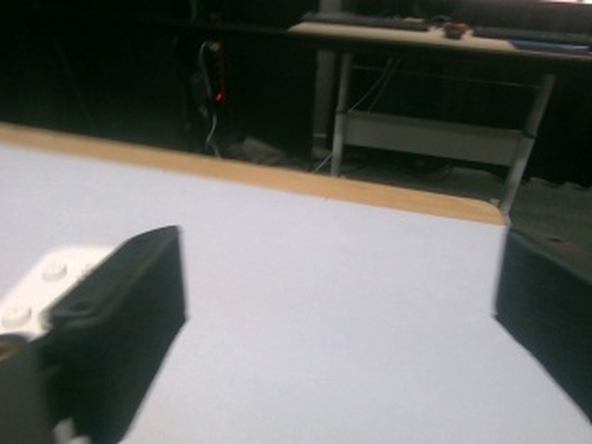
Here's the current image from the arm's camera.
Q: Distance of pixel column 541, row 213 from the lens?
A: 73.5 in
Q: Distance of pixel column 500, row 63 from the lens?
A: 42.2 in
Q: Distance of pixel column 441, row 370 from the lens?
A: 10.3 in
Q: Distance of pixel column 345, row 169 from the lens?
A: 83.8 in
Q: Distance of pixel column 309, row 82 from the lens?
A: 79.0 in
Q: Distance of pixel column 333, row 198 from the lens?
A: 19.0 in
